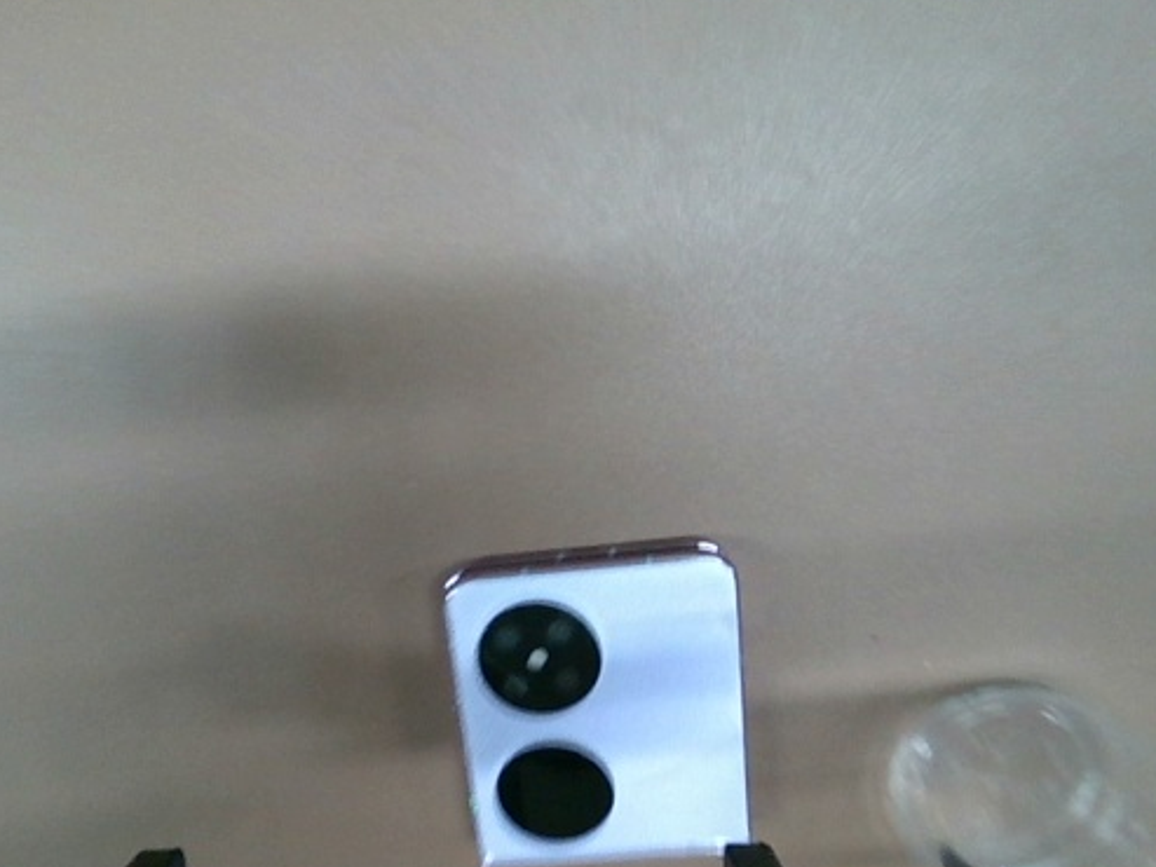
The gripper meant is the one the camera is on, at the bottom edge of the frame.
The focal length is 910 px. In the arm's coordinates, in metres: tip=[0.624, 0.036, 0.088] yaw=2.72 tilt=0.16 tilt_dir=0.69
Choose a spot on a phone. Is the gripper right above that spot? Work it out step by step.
Phone: pixel (592, 654)
Spot straight below the gripper: (496, 667)
Error right in the image ≈ 0.026 m
Error up in the image ≈ 0.004 m
Image right, in the arm's axes = (cos(yaw), sin(yaw)) = (cos(2.72), sin(2.72)) = (-0.912, 0.409)
Image up, in the arm's axes = (-sin(yaw), cos(yaw)) = (-0.409, -0.912)
Move = error right · image right + error up · image up = 0.026 · (-0.912, 0.409) + 0.004 · (-0.409, -0.912) = (-0.025, 0.007) m
Target = tip + move = (0.624, 0.036) + (-0.025, 0.007) = (0.599, 0.043) m
Length of the move = √((-0.025)² + 0.007²) = 0.026 m
Lined up (within 0.02 m)? 0.026 ≥ 0.02, so no
